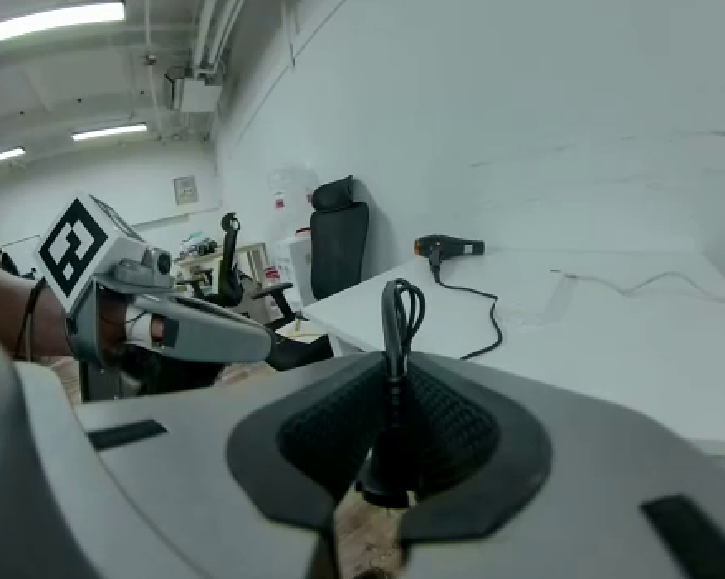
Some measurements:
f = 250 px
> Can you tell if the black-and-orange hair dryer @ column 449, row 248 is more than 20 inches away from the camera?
Yep
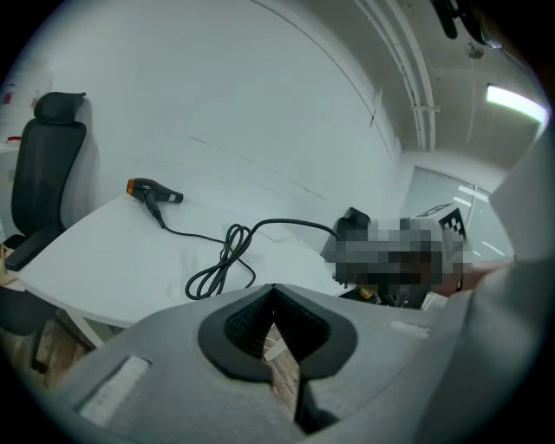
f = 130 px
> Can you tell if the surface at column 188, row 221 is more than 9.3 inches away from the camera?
Yep
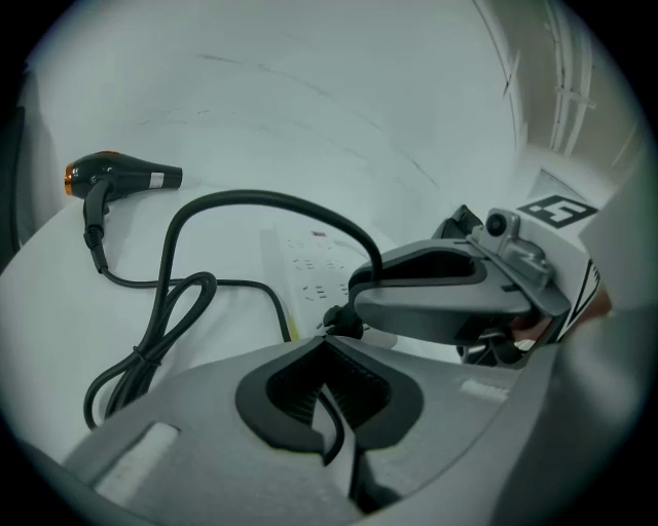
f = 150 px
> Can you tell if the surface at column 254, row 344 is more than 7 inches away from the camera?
Nope
